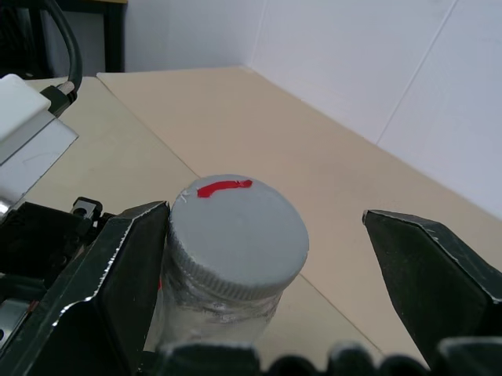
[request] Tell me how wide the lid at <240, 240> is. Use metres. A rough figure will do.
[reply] around 0.04 metres
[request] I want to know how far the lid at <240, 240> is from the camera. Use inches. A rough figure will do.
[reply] around 3 inches
